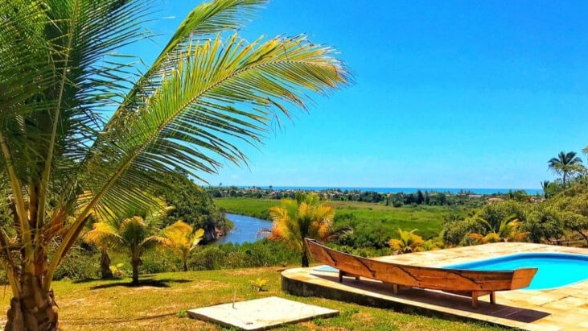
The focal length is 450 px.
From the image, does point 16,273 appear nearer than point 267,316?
Yes

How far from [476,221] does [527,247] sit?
690 centimetres

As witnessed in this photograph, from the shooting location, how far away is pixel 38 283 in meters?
3.19

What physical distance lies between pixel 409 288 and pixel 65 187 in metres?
6.23

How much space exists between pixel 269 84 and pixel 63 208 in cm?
179

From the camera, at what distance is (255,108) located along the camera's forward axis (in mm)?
3285

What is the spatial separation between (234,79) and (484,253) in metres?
12.0

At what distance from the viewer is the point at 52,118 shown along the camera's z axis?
3196 mm

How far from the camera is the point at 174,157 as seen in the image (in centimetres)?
335

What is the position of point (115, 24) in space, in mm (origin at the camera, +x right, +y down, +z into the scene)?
(-1302, -1026, 3294)

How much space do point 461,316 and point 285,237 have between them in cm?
873

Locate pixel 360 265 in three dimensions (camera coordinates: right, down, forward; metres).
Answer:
(1.18, 1.76, 8.00)

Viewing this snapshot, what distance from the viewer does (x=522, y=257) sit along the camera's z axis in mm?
13159

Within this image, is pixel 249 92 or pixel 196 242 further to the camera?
pixel 196 242

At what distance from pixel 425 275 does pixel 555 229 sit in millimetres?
15127

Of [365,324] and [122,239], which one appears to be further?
[122,239]

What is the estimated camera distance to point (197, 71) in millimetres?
3181

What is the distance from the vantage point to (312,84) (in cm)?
332

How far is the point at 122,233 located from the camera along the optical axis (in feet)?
41.4

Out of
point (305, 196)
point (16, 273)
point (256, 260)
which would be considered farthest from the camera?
point (256, 260)

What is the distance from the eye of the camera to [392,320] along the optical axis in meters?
6.19

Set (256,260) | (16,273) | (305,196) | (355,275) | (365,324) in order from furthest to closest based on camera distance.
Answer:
(256,260)
(305,196)
(355,275)
(365,324)
(16,273)

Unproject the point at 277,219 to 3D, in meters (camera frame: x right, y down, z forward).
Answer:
(-0.55, 1.75, 14.68)
